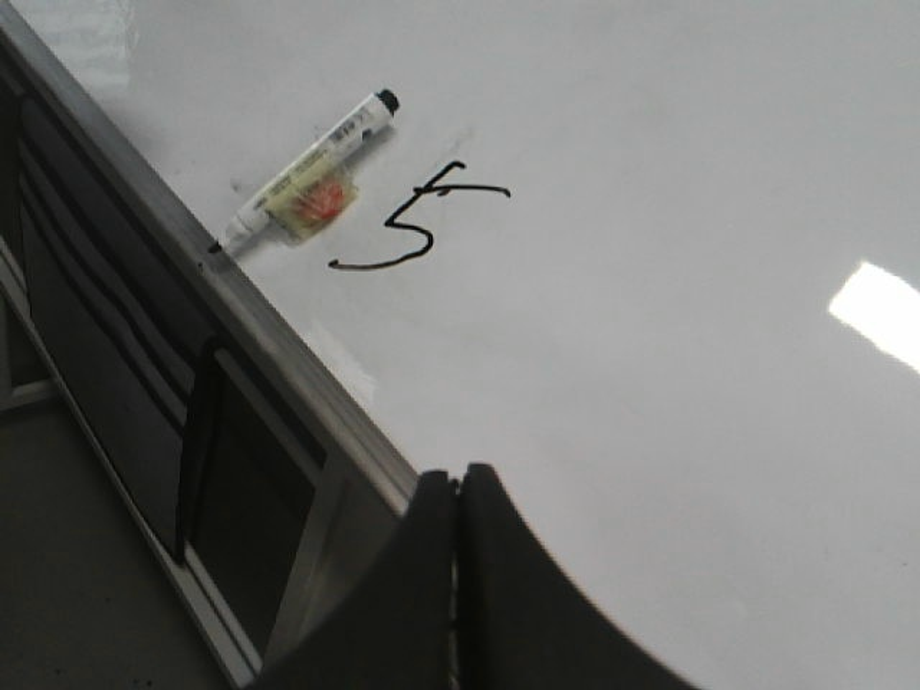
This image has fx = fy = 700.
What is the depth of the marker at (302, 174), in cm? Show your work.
Actual size ≈ 12.8 cm
Endpoints: (226, 241), (395, 95)
Apparent size = √((395 − 226)² + (241 − 95)²) = 223 px
Depth = focal length × actual size / apparent size = 700 × 12.8 / 223 = 40.2 cm
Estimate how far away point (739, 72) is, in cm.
34.6
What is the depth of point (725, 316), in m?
0.304
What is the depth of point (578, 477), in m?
0.299
